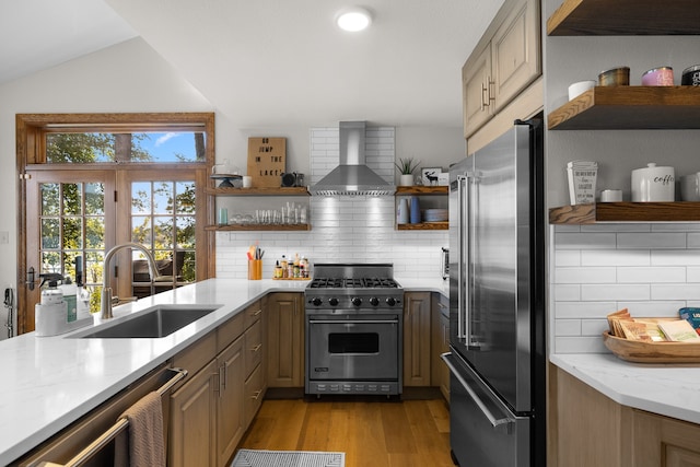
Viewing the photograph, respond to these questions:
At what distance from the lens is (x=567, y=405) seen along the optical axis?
5.00 feet

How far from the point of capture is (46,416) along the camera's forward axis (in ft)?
3.20

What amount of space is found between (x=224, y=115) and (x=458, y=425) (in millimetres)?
3511

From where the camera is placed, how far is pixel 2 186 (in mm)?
4250

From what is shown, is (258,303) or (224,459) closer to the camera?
(224,459)

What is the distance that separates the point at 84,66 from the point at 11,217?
1740 millimetres

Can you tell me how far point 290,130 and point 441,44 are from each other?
7.18 feet

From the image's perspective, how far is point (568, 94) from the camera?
1581 mm

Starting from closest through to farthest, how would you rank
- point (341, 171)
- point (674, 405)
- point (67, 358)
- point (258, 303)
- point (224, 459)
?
point (674, 405) < point (67, 358) < point (224, 459) < point (258, 303) < point (341, 171)

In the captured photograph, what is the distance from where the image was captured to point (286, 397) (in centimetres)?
357

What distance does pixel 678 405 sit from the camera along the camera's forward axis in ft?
3.69

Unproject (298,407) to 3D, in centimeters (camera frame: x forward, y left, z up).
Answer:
(337, 43, -143)

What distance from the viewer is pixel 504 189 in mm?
1749

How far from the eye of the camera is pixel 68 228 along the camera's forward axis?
4.33m

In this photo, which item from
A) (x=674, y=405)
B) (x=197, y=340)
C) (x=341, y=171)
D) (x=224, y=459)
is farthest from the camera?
(x=341, y=171)

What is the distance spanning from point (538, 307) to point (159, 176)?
392 cm

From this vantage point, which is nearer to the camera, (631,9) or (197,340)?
(631,9)

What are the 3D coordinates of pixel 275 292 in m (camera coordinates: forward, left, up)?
(3.56, 0.65, -0.51)

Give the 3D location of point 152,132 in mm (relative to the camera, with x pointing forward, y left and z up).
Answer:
(4391, 2111, 1076)

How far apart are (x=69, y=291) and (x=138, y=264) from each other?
8.95ft

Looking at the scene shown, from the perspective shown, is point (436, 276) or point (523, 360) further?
point (436, 276)

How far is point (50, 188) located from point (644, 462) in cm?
520

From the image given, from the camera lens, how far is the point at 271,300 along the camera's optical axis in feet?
11.7
